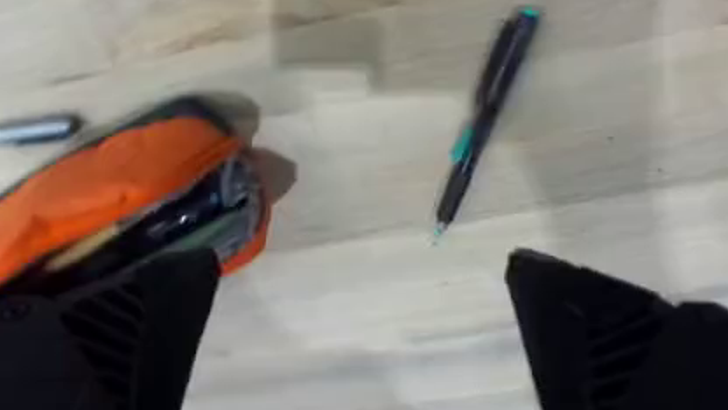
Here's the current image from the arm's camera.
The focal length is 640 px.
Figure out whether the spot at (450,263) or the dark green-black pen near (485,93) is nearer the camera. Tell me briefly.
Closer: the dark green-black pen near (485,93)
I need the actual distance from the spot at (450,263) to the dark green-black pen near (485,93), not the on-screen one. Tell me briefly.
approx 117 millimeters
is the spot at (62,279) nearer to camera compared to the spot at (198,139)
no
The spot at (413,118): less than 880 millimeters from camera?
yes
Depth reading at the spot at (494,179)? Tell me briefly.
Looks like 380 millimeters.
So how far away from us is the spot at (714,218) in this picture? Answer in a sentence.
It's 384 millimeters away.
Not the pixel distance, the real one: how far is the spot at (714,218) from the spot at (62,279)? Tell me briefly.
approx 390 millimeters
Tell me the distance between the spot at (494,179) and the spot at (198,139). Tell me briefly.
roughly 171 millimeters
